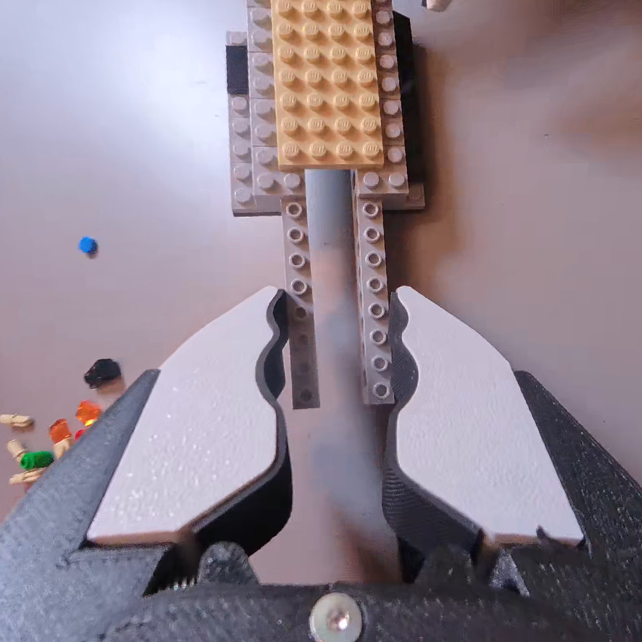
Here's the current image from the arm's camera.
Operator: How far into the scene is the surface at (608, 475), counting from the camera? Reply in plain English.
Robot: The camera is 69 millimetres from the surface at (608, 475).
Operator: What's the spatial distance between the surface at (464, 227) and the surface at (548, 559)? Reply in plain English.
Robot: Best guess: 109 millimetres.
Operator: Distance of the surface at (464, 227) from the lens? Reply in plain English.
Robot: Somewhere near 145 millimetres.
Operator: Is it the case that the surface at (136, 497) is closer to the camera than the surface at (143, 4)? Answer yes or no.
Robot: Yes
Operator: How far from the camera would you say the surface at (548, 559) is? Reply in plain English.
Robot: That's 59 millimetres.
